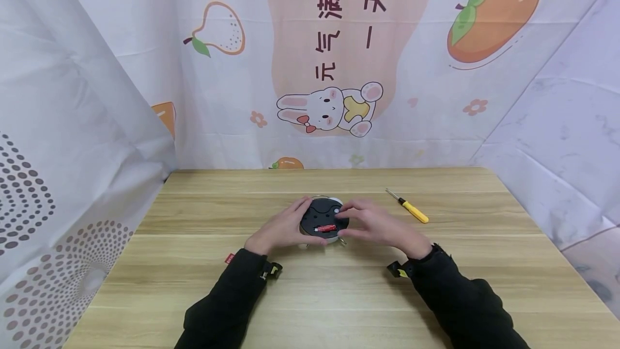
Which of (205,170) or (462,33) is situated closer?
(462,33)

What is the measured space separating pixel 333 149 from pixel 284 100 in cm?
21.5

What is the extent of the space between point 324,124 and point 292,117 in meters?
0.09

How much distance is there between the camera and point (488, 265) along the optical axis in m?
0.48

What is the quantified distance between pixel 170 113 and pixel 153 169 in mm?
227

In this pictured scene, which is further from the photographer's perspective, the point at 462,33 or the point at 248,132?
the point at 248,132

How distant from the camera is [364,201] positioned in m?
0.47

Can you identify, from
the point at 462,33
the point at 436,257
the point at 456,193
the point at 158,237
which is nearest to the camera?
the point at 436,257

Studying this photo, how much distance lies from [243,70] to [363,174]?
450 mm

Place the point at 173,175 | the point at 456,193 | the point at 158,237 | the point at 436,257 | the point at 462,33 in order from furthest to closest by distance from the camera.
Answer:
the point at 173,175 > the point at 456,193 > the point at 158,237 > the point at 462,33 > the point at 436,257

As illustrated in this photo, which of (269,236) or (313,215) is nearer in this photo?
(269,236)

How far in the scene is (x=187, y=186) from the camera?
2.198 feet

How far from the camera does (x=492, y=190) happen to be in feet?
2.09

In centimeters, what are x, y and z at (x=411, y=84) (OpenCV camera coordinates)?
(23.0, -21.6, 48.9)

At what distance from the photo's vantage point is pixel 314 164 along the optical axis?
713 millimetres

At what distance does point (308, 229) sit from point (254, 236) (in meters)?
0.13

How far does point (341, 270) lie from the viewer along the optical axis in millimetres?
489

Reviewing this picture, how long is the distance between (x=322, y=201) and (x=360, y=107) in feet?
0.89

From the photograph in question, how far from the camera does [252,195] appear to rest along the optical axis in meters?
0.63

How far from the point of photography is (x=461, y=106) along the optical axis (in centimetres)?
54.0

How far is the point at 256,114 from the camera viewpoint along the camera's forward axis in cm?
56.9

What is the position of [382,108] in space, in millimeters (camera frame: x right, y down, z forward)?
(185, -174, 540)

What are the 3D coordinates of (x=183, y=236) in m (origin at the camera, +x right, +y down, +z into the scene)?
(-0.302, 0.171, 0.555)
